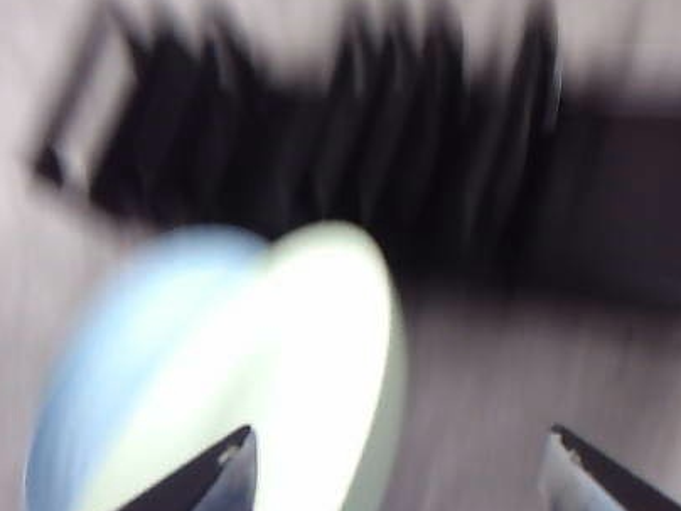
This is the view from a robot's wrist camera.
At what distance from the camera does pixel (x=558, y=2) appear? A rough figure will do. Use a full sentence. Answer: Measured from the camera, pixel (x=558, y=2) is 16 in away.
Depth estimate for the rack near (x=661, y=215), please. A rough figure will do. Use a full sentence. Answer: The rack near (x=661, y=215) has a depth from the camera of 13 in.
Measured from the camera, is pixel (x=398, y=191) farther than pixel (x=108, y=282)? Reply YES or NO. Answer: NO.
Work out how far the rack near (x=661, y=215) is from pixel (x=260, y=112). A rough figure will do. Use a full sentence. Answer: Taking depth into account, the rack near (x=661, y=215) and pixel (x=260, y=112) are 10 in apart.
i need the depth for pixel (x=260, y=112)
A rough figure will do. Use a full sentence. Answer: Pixel (x=260, y=112) lies at roughly 19 in from the camera.
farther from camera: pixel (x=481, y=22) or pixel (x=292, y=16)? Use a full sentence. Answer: Of pixel (x=481, y=22) and pixel (x=292, y=16), the more distant from the viewpoint is pixel (x=292, y=16).
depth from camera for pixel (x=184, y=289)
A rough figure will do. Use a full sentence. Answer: In this image, the depth of pixel (x=184, y=289) is roughly 18 in.
